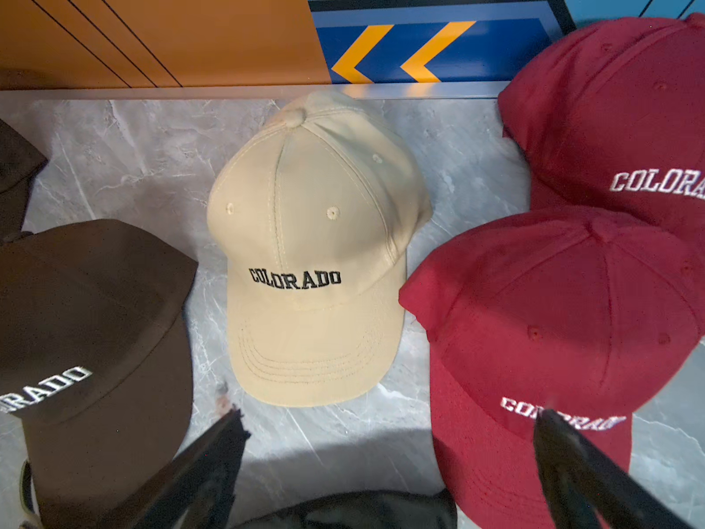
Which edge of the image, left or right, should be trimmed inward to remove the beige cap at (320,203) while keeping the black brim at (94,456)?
Right.
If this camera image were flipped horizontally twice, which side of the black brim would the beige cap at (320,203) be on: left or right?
Right.
